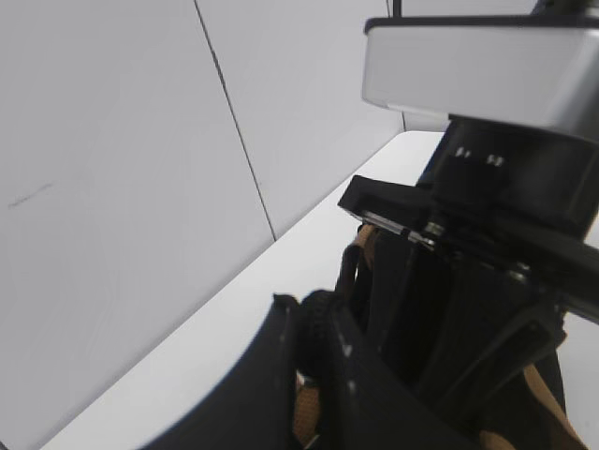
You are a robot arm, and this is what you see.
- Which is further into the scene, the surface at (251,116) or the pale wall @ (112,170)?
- the surface at (251,116)
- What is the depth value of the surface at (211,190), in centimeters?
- around 64 cm
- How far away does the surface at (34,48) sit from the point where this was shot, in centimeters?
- around 45 cm
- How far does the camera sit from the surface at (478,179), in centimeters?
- around 15 cm
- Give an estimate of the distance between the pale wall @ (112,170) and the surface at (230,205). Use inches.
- around 7 in
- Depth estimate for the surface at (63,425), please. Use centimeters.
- around 53 cm
